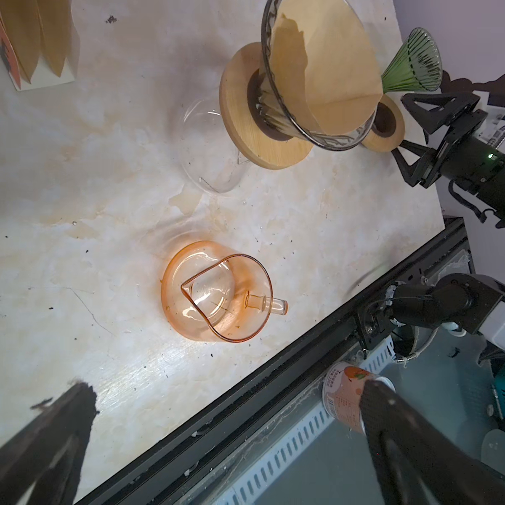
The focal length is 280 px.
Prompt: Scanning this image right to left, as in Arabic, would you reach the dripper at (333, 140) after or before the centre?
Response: Before

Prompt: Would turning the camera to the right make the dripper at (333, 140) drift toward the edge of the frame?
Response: No

